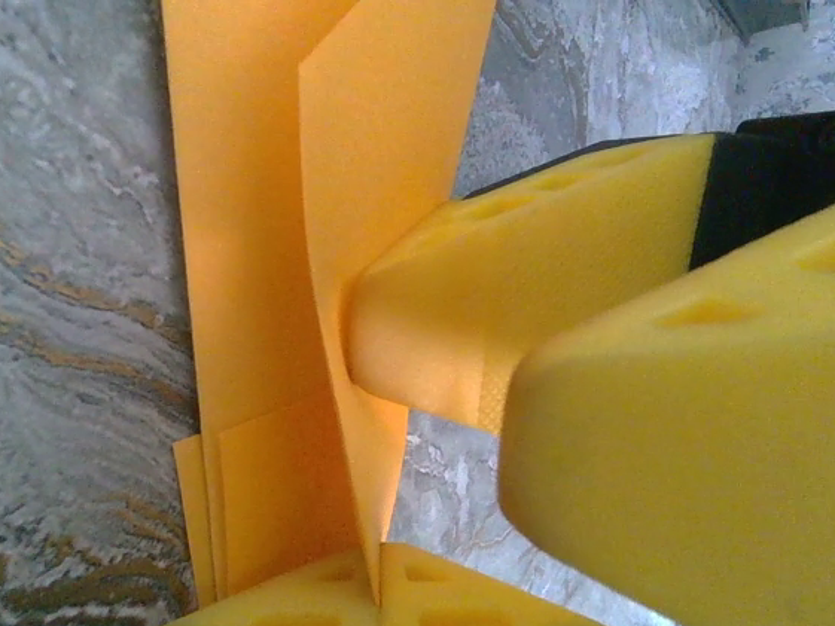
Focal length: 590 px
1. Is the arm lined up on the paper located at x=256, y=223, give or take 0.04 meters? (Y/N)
N
